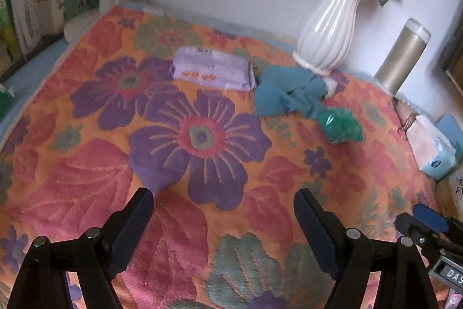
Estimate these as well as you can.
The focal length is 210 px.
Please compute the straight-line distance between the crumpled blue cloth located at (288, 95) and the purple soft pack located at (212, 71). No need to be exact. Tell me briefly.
Straight line: 8 centimeters.
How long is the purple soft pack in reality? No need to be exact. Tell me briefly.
9 centimeters end to end.
